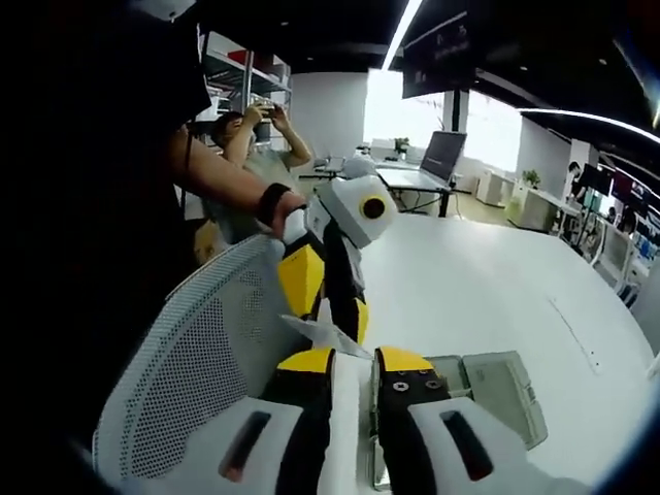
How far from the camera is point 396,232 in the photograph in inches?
25.99

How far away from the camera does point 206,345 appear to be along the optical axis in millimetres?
173

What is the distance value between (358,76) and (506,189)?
13.192ft

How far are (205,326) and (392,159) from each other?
289.7cm

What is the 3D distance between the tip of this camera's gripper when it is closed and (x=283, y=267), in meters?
0.073

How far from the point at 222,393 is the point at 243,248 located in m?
0.172

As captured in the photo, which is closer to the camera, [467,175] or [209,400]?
[209,400]

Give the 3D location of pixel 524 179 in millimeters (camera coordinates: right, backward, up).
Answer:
(3612, -3142, 1458)

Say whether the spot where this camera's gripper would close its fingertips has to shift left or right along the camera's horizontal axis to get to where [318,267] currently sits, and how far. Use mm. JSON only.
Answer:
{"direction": "left", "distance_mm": 30}

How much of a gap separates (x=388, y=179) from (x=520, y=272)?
60.9 centimetres

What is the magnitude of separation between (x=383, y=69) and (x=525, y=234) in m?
4.603

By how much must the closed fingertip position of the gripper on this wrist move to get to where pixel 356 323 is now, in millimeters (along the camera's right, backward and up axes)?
(-3, -38, -1)

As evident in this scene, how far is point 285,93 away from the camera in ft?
9.569

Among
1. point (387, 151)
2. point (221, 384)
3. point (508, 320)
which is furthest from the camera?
point (387, 151)

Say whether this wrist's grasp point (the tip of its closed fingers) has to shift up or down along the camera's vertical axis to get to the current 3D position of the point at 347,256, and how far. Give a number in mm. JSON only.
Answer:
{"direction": "up", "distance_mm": 51}

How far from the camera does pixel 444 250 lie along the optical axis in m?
0.579

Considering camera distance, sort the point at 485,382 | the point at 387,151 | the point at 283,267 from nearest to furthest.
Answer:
the point at 283,267 → the point at 485,382 → the point at 387,151

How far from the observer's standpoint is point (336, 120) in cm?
409.6

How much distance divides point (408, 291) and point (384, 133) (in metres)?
4.572

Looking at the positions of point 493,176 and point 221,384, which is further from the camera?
point 493,176

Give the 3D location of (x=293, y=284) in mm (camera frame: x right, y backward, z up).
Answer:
(-33, -133, -20)

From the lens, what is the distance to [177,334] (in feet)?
0.478

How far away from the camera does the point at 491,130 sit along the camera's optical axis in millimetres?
3710

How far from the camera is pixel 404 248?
576 millimetres

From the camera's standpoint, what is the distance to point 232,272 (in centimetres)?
22.5

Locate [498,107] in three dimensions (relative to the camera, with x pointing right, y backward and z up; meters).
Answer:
(3.646, -3.380, 3.447)

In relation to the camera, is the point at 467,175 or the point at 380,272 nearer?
the point at 380,272
